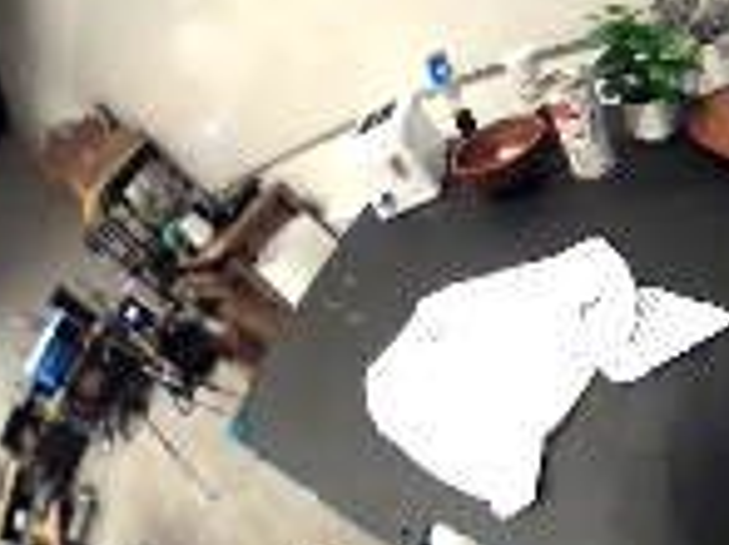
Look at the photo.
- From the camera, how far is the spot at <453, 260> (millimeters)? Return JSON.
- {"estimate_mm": 632}
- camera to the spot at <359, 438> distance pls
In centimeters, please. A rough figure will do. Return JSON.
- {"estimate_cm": 50}
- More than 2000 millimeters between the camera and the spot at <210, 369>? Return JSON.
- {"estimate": true}
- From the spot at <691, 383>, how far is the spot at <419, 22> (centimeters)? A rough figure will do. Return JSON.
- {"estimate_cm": 95}
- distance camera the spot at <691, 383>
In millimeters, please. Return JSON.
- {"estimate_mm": 259}
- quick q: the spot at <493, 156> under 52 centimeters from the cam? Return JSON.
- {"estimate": false}
